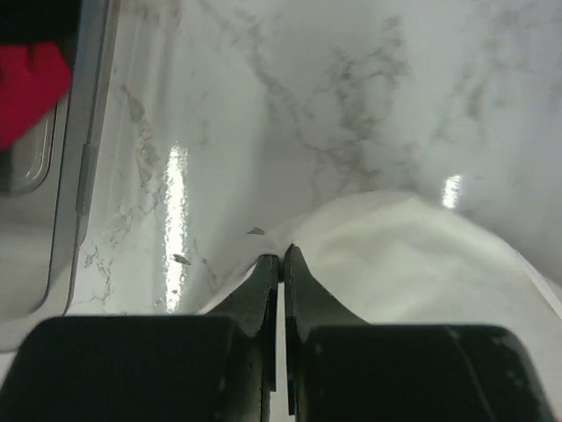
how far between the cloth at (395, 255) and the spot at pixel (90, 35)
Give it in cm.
28.3cm
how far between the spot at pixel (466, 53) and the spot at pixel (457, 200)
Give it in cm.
11.9cm
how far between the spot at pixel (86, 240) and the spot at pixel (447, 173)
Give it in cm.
29.8cm
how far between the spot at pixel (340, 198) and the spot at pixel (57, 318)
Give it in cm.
25.8cm
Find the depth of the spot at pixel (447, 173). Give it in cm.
29.0cm
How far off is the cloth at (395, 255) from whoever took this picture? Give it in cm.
29.4cm
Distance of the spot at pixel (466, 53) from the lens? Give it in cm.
26.9cm
